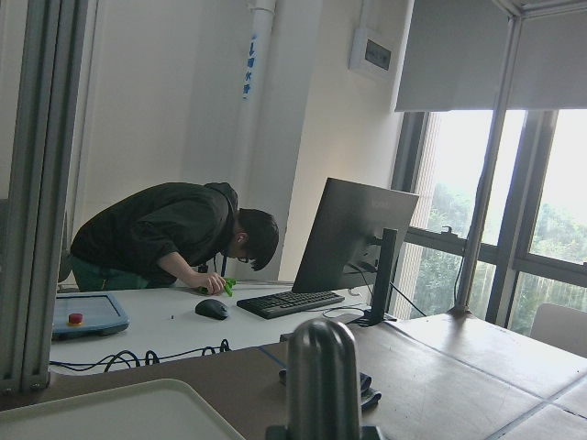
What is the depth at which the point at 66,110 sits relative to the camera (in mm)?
531

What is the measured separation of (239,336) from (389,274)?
0.461m

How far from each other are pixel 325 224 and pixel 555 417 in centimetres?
62.2

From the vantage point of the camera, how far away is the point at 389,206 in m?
1.313

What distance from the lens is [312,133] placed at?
8.140 ft

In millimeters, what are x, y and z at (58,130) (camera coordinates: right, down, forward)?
(-293, -114, 529)

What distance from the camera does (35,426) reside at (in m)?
0.494

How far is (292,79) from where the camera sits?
2.470m

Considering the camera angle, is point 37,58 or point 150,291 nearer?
point 37,58

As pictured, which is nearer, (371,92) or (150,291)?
(150,291)

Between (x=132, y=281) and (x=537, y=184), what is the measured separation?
2.240 metres

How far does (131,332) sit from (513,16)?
136.1 cm

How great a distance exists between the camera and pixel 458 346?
3.366ft

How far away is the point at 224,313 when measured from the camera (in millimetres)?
1240

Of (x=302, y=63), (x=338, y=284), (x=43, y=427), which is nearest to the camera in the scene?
(x=43, y=427)

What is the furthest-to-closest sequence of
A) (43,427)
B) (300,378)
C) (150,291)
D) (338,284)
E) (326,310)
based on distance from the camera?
(326,310)
(150,291)
(338,284)
(43,427)
(300,378)

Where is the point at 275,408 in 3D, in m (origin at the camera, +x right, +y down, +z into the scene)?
(-0.027, 0.272, 0.625)

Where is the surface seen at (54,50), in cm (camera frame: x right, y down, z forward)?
(-28.8, -20.7, 51.1)

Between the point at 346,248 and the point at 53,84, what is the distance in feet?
2.810

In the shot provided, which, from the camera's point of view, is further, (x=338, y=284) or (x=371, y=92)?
(x=371, y=92)

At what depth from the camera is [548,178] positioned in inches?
96.82

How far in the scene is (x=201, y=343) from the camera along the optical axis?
3.418ft

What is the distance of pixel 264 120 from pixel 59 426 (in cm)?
229.3
